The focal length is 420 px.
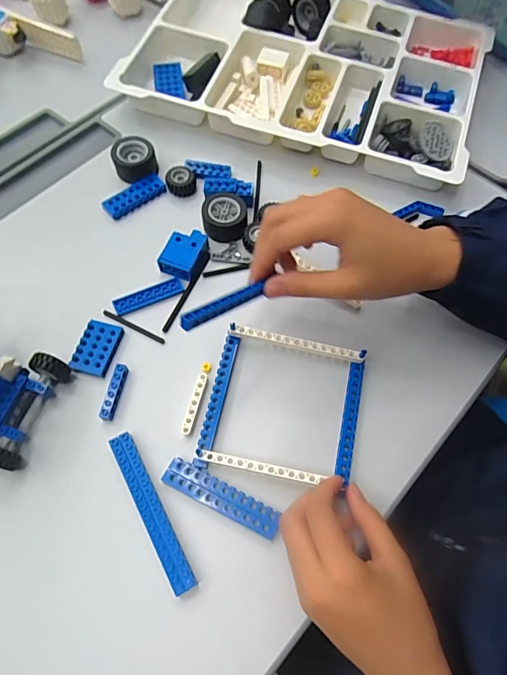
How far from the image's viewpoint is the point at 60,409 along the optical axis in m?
0.34

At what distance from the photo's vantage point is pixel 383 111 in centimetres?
49.9

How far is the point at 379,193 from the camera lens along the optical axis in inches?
18.72

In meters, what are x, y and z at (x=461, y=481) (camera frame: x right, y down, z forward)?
(0.215, 0.153, 0.397)

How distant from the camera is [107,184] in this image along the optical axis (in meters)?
0.47

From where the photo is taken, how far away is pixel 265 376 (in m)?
0.36

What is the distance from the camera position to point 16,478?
31.6cm

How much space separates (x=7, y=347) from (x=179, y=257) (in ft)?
0.55

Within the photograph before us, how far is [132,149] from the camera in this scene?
1.535ft

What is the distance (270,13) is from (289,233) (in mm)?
362

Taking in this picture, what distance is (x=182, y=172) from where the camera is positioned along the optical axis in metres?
0.46

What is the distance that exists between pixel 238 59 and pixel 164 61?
0.291 ft

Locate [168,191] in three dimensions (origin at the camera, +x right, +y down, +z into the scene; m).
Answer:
(-0.083, -0.135, 0.461)

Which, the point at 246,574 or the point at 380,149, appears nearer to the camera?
the point at 246,574

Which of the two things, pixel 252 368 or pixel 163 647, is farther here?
pixel 252 368

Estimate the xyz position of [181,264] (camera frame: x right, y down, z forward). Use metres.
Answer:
(-0.063, -0.057, 0.401)

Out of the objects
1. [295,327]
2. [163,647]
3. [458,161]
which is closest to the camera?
[163,647]

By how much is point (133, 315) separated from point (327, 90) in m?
0.35

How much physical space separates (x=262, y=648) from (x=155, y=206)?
406 millimetres

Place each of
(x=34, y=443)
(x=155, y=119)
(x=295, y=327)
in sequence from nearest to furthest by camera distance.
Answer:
(x=34, y=443), (x=295, y=327), (x=155, y=119)

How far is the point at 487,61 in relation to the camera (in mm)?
552

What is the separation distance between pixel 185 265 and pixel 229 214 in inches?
2.76
